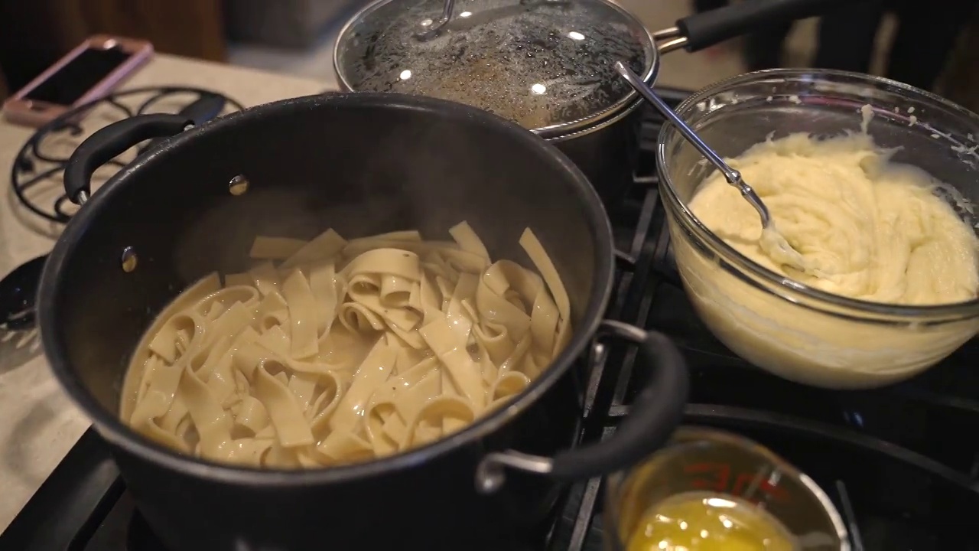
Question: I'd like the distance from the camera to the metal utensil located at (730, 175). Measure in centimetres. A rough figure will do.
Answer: 60 cm.

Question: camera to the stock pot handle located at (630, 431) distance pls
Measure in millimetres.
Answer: 419 mm.

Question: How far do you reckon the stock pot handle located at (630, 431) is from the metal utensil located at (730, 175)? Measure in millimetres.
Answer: 232 mm.

